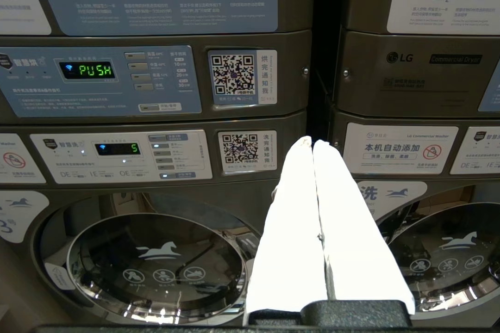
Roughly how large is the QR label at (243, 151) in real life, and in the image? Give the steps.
Physical size ≈ 9.9 cm
Edge pixels: (220, 153), (275, 150)
Apparent size = √((275 − 220)² + (153 − 150)²) = 55 px
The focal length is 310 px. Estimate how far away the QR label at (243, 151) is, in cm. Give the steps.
Distance from the camera = focal length × physical size ÷ apparent size = 310 × 9.9 ÷ 55 = 55.8 cm
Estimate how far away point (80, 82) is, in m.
0.441
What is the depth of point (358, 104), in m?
0.511
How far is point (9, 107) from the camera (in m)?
0.465
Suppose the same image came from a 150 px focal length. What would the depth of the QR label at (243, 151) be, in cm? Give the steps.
Distance from the camera = focal length × physical size ÷ apparent size = 150 × 9.9 ÷ 55 = 27.0 cm
